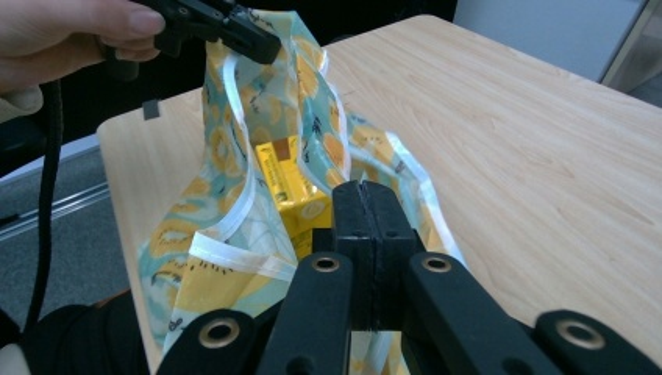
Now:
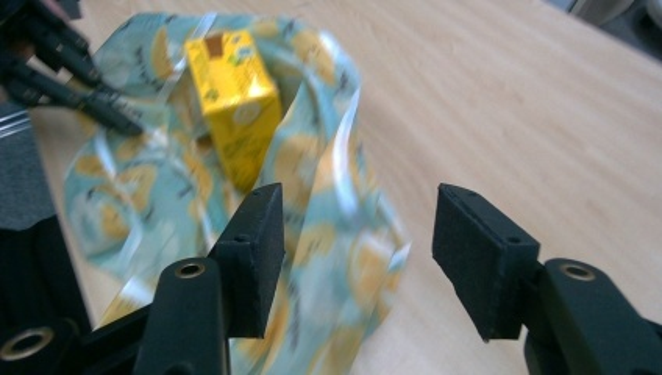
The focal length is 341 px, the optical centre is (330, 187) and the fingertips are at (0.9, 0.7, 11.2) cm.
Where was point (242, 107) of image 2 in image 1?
[310, 203]
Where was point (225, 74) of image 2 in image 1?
[293, 173]
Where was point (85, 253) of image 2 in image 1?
[153, 332]
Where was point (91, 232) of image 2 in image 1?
[158, 311]
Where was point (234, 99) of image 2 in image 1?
[304, 196]
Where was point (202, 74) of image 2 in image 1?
[272, 174]
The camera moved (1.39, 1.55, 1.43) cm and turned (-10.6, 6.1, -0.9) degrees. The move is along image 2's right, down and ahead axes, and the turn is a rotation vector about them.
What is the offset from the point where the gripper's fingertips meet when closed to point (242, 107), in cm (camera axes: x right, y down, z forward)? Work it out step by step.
Same point in image 1: (310, 203)
Lens distortion: small
Corrected for the turn = (310, 203) rotated by (10.6, -6.1, 0.9) degrees = (273, 139)
Shift in y = 139 - 107 = 32 px
Pixels from centre = 139 - 187 = -48 px
Depth = (focal length * move down - pixels from centre * move ahead) / shift = (341 * 1.55 - (-48) * 1.43) / 32 = (528.55 - (-68.64)) / 32 = 597.19 / 32 = 18.7 cm
Right of the camera = (x - centre x) * depth / focal length = (242 - 330) * 18.7 / 341 = -4.8 cm
Down from the camera = (y - centre y) * depth / focal length = (107 - 187) * 18.7 / 341 = -4.4 cm
Offset = (right, down, depth) - fingertips = (-4.8, -4.4, 18.7) - (0.9, 0.7, 11.2) = (-5.7, -5.1, 7.5) cm
Would closing now pinch that exact spot? no
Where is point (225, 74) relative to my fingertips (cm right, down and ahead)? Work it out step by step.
Same point in image 1: (293, 173)
Lens distortion: small
Corrected for the turn = (293, 173) rotated by (10.6, -6.1, 0.9) degrees = (255, 107)
Shift in y = 107 - 74 = 33 px
Pixels from centre = 107 - 187 = -80 px
Depth = (focal length * move down - pixels from centre * move ahead) / shift = (341 * 1.55 - (-80) * 1.43) / 33 = (528.55 - (-114.4)) / 33 = 642.95 / 33 = 19.5 cm
Right of the camera = (x - centre x) * depth / focal length = (225 - 330) * 19.5 / 341 = -6.0 cm
Down from the camera = (y - centre y) * depth / focal length = (74 - 187) * 19.5 / 341 = -6.5 cm
Offset = (right, down, depth) - fingertips = (-6.0, -6.5, 19.5) - (0.9, 0.7, 11.2) = (-6.9, -7.2, 8.3) cm
Would closing now pinch that exact spot? no
